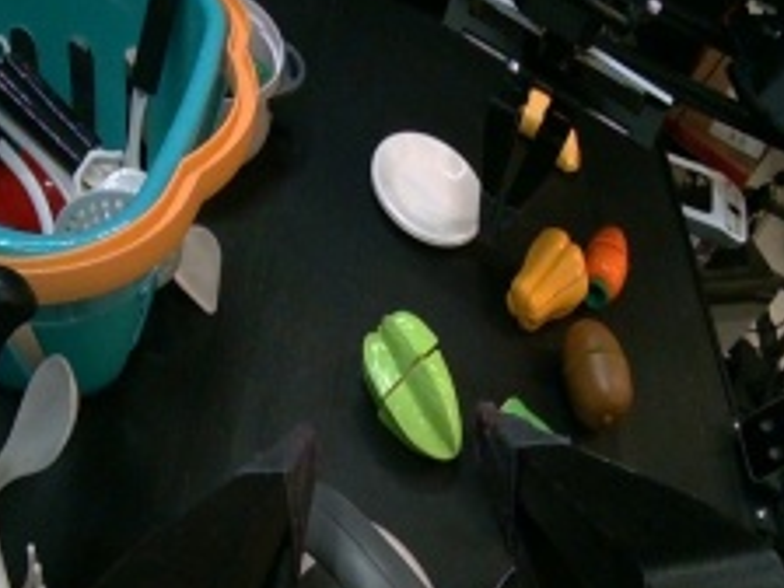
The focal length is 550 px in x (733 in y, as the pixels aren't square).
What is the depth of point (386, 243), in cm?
43.2
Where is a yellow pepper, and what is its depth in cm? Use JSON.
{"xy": [551, 281], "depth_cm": 40.3}
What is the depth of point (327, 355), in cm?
36.7
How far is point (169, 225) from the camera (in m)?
0.203
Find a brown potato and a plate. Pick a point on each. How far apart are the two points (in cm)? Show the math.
Brown potato: pixel (596, 365), depth ≈ 37.6 cm
Plate: pixel (421, 180), depth ≈ 46.9 cm
Offset in the image plane ≈ 16.4 cm
Depth offset = 46.9 - 37.6 = 9.3 cm
Straight-line distance = sqrt(offset in the image plane^2 + depth offset^2) = sqrt(16.4^2 + 9.3^2) = 18.9 cm
